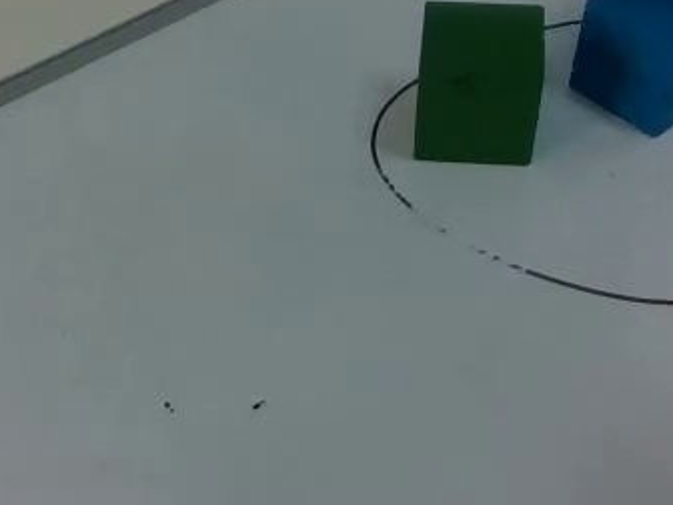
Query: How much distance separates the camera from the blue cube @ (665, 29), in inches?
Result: 19.9 in
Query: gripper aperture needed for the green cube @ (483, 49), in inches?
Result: 1.9 in
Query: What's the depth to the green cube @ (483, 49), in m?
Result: 0.504 m
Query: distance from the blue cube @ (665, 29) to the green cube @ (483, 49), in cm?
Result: 7.5 cm
